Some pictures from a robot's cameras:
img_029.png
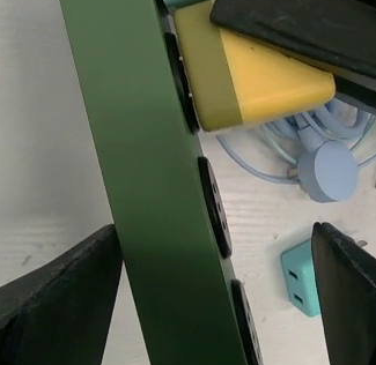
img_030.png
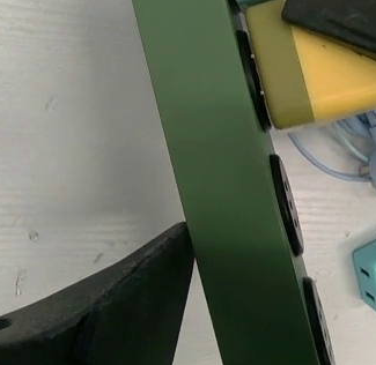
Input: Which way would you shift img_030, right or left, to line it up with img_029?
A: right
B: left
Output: B
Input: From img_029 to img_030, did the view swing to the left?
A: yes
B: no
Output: A
